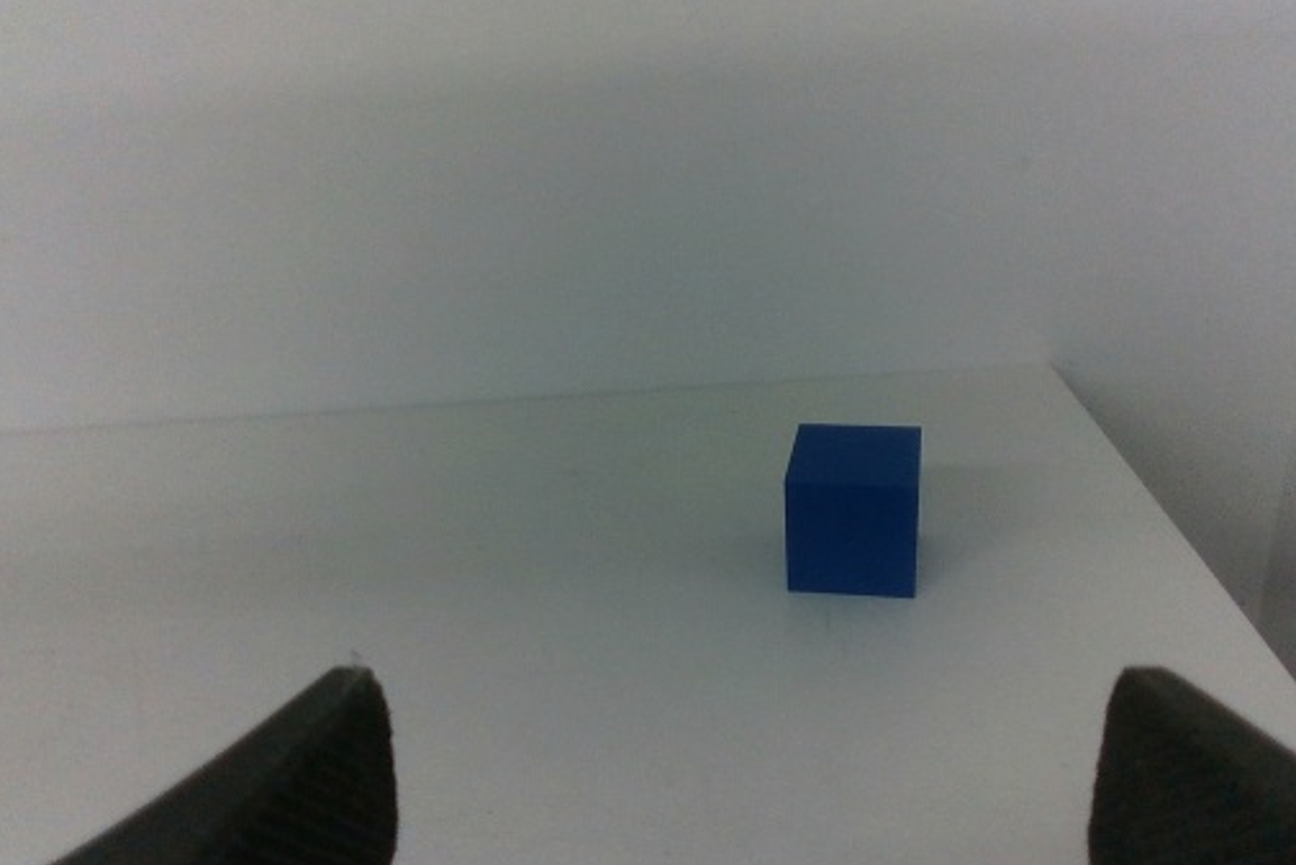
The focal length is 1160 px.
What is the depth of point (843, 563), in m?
0.455
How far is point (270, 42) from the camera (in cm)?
56.8
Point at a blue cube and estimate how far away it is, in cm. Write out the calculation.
Position in the image: (855, 509)
Endpoints: (849, 593), (854, 426)
Apparent size = √((854 - 849)² + (593 - 426)²) = 167 px
Real size ≈ 6.8 cm
Depth = focal length × real size / apparent size = 1160 × 6.8 / 167 = 47.2 cm
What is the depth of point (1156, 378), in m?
0.661
